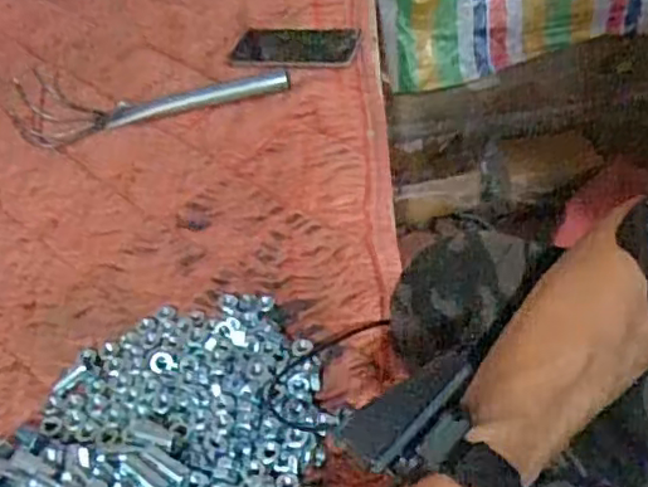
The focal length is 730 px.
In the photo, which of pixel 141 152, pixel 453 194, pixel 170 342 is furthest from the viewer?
pixel 453 194

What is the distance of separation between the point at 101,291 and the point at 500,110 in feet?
2.953

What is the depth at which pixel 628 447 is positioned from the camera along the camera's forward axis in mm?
466

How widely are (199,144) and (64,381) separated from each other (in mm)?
308

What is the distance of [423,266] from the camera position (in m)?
0.508

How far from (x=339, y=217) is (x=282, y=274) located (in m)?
0.083

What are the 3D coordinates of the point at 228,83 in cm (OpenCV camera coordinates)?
(-10.7, -17.9, 82.0)

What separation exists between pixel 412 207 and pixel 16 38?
0.697m

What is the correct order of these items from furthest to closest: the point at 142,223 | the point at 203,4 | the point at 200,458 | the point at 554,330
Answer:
the point at 203,4 → the point at 142,223 → the point at 200,458 → the point at 554,330

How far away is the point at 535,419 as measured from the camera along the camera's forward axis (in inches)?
14.31

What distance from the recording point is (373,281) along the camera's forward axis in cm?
60.2

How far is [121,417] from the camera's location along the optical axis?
0.521 m

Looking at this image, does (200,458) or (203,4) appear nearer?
(200,458)

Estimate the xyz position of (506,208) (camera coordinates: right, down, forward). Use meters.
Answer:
(0.335, -0.065, 1.344)

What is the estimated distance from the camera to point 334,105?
0.792 metres

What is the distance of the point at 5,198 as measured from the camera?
725mm

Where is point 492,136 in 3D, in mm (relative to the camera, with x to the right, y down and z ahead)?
(314, -199, 1363)

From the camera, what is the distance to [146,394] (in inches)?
20.87

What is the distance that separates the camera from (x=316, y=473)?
1.593 ft

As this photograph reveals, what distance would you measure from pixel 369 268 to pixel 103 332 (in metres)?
0.225

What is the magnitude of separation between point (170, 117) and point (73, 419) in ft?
1.248

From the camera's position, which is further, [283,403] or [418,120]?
[418,120]

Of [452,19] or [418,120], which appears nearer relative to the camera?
[452,19]
